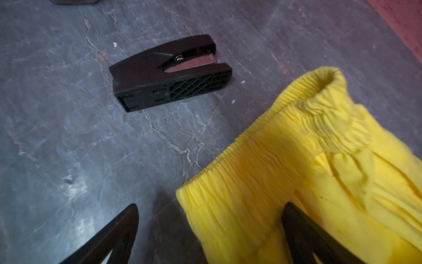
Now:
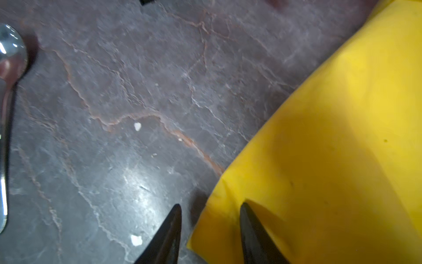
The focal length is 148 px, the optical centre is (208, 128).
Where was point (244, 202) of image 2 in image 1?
moved
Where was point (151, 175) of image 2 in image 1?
out of view
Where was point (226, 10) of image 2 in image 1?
[215, 142]
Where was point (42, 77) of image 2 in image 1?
out of view
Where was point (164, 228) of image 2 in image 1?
on the gripper
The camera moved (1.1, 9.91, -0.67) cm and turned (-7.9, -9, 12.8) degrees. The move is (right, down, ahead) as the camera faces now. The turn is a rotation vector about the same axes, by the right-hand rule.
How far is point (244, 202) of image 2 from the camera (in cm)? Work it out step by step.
In image 1: it moved, so can't triangulate
Depth ≈ 9.9 cm
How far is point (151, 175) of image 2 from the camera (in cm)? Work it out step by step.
In image 1: out of view, so can't triangulate
Depth ≈ 11.7 cm
